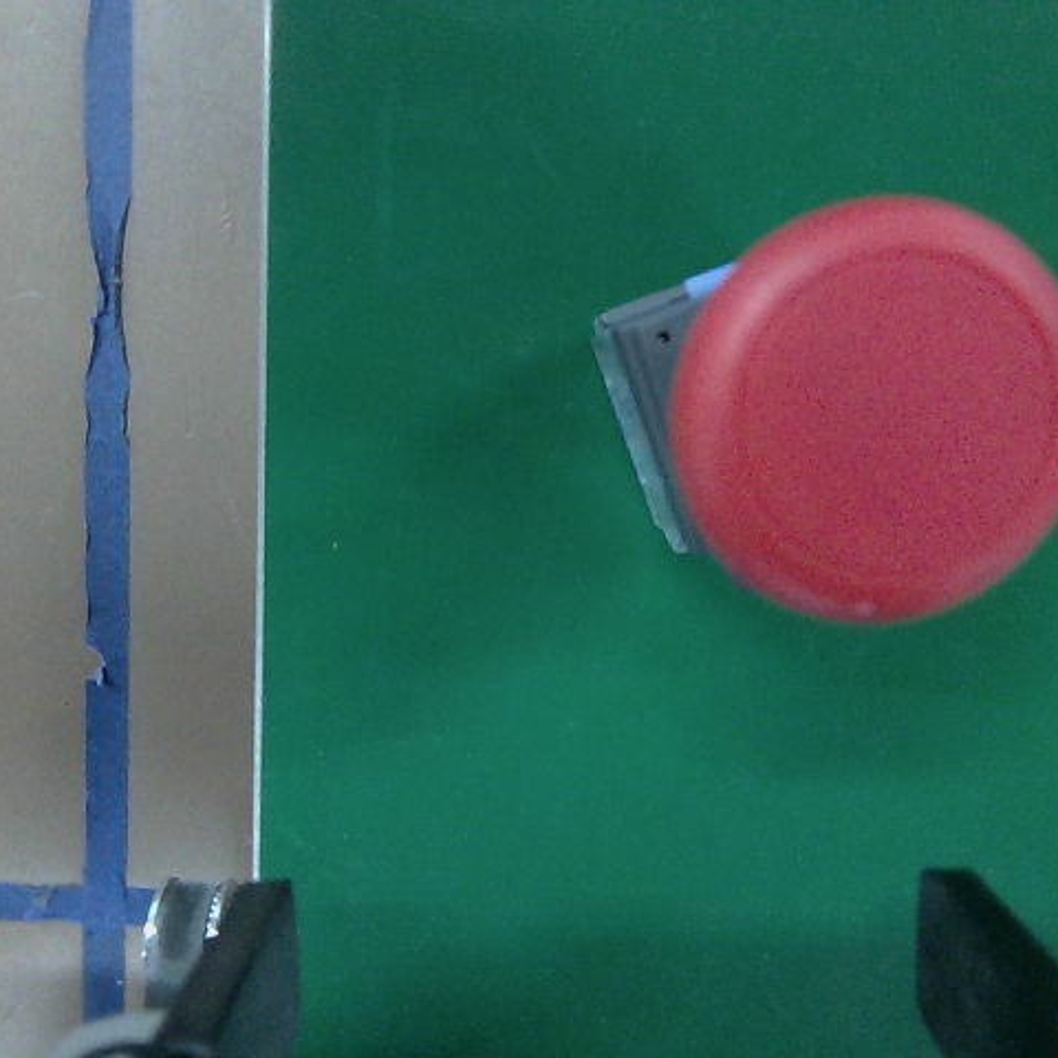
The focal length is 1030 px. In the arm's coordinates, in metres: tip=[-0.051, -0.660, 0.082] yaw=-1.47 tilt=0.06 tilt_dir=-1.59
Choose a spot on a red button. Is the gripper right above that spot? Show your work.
Red button: at (884, 391)
Going straight down, the gripper lands at: (590, 864)
Offset right in the image: about 0.030 m
Offset up in the image: about 0.076 m
Image right, in the arm's axes = (cos(yaw), sin(yaw)) = (cos(-1.47), sin(-1.47)) = (0.101, -0.995)
Image up, in the arm's axes = (-sin(yaw), cos(yaw)) = (0.995, 0.101)
Move = offset right * image right + offset up * image up = 0.030 * (0.101, -0.995) + 0.076 * (0.995, 0.101) = (0.079, -0.022) m
New position = tip + move = (-0.051, -0.660) + (0.079, -0.022) = (0.028, -0.682) m
Distance to move = sqrt(0.079^2 + (-0.022)^2) = 0.082 m
Lined up (within 0.02 m)? 0.082 >= 0.02, so no
